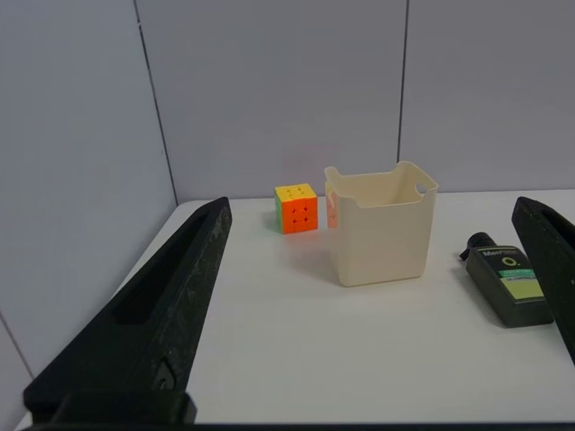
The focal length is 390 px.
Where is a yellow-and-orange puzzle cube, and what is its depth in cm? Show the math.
Pixel: (295, 196)
Opposite edges: (294, 185), (299, 231)
Size in the image = √((299 − 294)² + (231 − 185)²) = 46 px
Physical size ≈ 7.2 cm
Depth = focal length × physical size / size in the image = 390 × 7.2 / 46 = 61.0 cm
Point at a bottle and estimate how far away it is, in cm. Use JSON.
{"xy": [498, 265], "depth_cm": 43.7}
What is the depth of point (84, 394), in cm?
5.9
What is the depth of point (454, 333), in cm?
40.1
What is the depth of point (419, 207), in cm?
43.1
